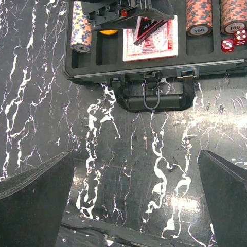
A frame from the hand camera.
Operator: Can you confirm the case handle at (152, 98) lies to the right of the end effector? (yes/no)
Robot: Yes.
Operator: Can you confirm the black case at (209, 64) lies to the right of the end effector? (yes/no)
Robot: Yes.
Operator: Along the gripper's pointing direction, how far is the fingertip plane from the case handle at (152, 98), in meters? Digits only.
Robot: 0.201
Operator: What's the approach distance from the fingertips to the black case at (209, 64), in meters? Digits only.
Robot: 0.202
